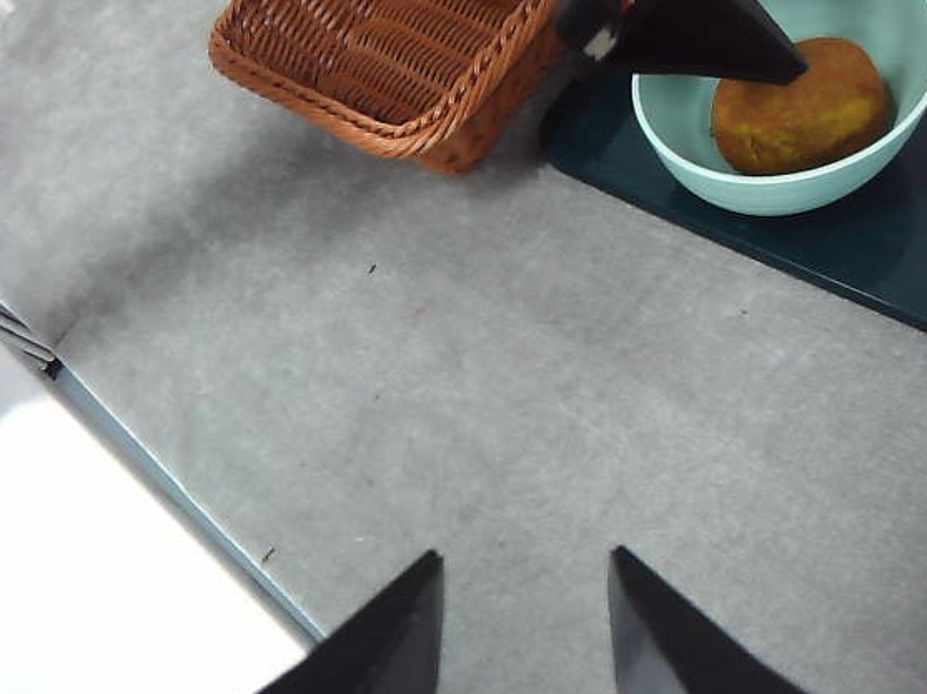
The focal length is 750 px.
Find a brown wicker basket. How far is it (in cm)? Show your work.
Pixel: (421, 79)
Endpoints: (238, 84), (536, 84)
Size in pixels = 536 - 238 = 298 px
Actual size ≈ 16.1 cm
Depth = focal length · actual size / size in pixels = 750 · 16.1 / 298 = 40.5 cm
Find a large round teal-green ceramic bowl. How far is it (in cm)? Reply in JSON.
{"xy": [899, 30], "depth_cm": 31.0}
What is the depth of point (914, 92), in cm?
29.9
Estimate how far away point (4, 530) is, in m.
0.42
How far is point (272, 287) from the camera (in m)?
0.43
